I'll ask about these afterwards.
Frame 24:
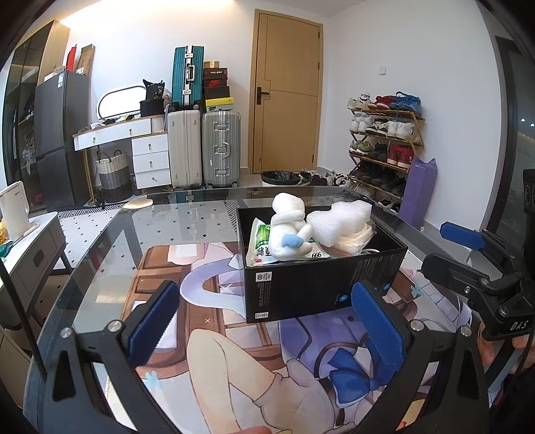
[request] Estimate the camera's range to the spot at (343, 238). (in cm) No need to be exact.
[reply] approximately 21 cm
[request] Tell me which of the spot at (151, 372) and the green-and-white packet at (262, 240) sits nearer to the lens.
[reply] the spot at (151, 372)
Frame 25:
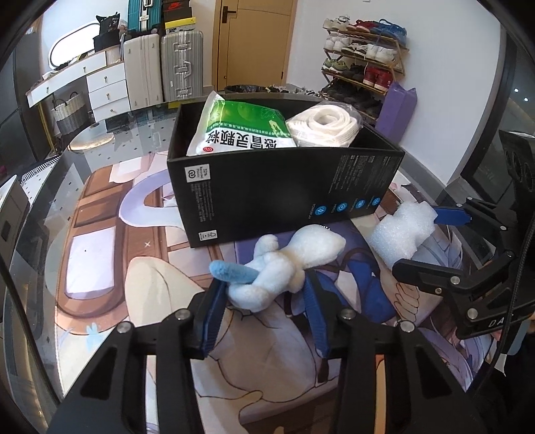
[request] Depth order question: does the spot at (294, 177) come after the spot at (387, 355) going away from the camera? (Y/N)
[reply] Y
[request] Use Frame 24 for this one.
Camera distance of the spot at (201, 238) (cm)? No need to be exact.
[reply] approximately 33 cm
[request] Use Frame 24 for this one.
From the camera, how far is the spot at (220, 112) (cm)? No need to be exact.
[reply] approximately 160 cm
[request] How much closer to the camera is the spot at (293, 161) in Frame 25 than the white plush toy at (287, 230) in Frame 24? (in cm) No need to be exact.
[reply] 8 cm
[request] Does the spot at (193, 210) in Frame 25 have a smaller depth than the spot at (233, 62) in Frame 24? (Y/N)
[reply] Y
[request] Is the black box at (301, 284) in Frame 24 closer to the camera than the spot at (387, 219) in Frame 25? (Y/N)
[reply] N
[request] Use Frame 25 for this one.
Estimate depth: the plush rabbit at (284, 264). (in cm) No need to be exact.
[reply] approximately 11 cm
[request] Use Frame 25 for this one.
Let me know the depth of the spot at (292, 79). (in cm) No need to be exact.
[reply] approximately 208 cm
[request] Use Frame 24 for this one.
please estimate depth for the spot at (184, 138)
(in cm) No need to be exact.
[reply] approximately 158 cm
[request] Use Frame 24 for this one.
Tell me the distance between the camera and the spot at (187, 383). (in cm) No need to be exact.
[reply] approximately 12 cm
